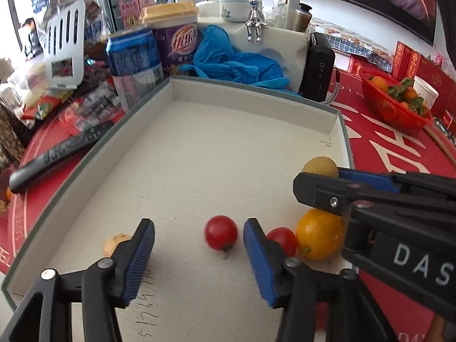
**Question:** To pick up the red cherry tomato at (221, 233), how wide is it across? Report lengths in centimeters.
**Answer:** 2.2 cm

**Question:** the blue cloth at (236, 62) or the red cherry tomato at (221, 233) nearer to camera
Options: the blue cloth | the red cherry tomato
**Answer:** the red cherry tomato

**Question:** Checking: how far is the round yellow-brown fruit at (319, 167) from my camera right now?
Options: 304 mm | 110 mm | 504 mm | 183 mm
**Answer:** 110 mm

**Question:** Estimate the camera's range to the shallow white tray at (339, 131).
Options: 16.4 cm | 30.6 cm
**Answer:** 16.4 cm

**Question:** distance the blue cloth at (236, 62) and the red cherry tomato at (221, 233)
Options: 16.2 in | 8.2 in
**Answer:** 8.2 in

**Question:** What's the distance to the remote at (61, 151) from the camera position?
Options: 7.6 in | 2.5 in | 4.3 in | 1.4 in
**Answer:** 7.6 in

